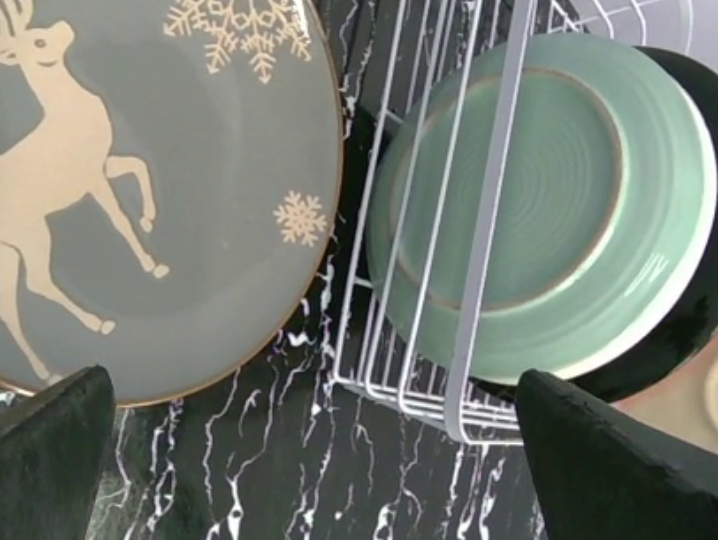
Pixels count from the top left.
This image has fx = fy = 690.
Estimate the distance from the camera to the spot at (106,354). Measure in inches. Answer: 9.6 inches
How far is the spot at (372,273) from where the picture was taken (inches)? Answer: 16.8 inches
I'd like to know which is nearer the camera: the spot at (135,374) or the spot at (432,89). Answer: The spot at (135,374)
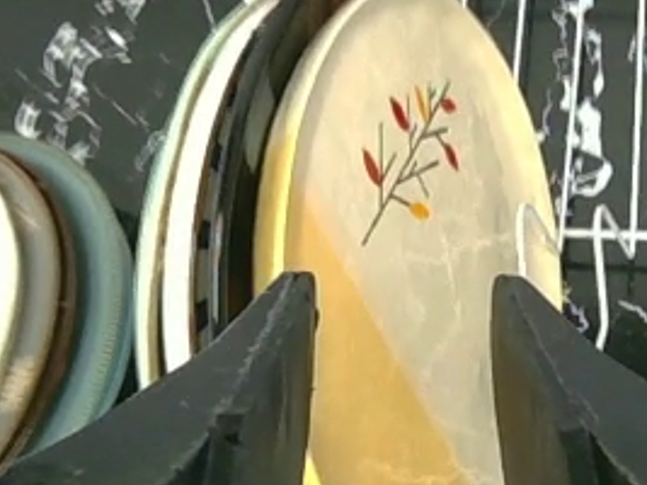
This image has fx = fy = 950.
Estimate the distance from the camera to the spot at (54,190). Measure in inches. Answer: 17.9 inches
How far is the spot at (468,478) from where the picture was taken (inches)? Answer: 13.1 inches
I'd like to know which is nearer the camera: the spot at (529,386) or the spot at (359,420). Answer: The spot at (529,386)
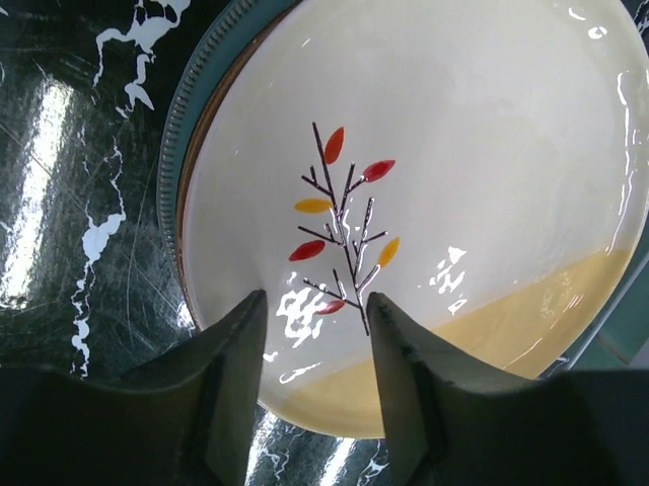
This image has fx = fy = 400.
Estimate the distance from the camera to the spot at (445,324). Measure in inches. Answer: 7.3 inches
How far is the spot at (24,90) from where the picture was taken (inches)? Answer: 6.2 inches
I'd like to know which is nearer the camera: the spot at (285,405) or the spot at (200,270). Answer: The spot at (200,270)
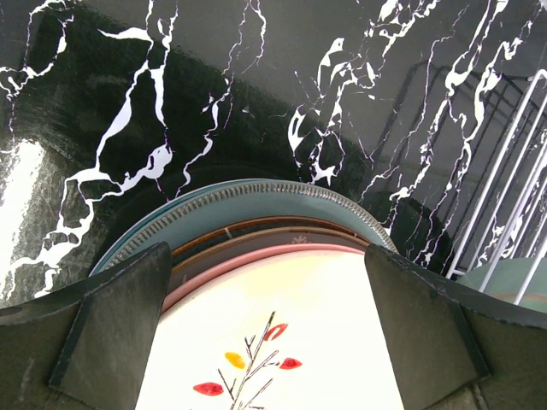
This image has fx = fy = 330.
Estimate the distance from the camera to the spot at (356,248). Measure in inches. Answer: 6.7 inches
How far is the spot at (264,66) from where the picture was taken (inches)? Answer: 7.8 inches
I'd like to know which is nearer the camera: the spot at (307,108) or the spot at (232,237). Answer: The spot at (232,237)
